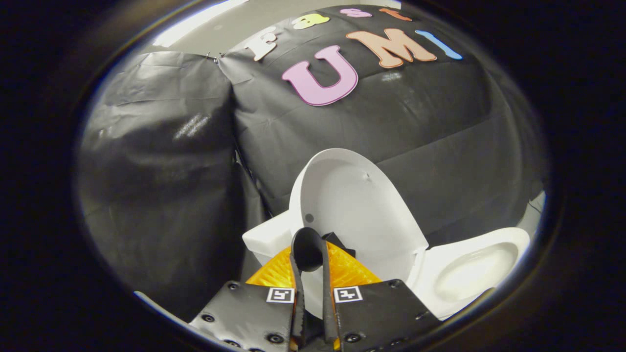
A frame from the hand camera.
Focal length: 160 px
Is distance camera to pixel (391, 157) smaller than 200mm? nope
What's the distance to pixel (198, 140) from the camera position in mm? 452mm
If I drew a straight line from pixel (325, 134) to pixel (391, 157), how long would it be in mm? 264mm
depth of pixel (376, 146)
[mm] 530mm
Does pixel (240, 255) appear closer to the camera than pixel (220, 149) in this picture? yep
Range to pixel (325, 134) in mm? 589mm
